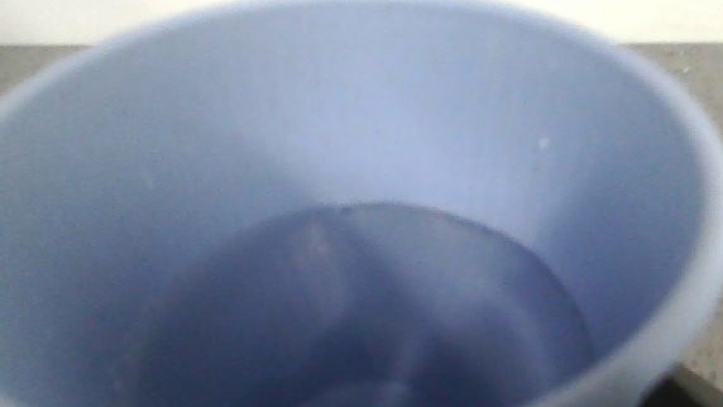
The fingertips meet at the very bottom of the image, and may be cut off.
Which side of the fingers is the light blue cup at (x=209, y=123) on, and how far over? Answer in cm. That's 3.4 centimetres left.
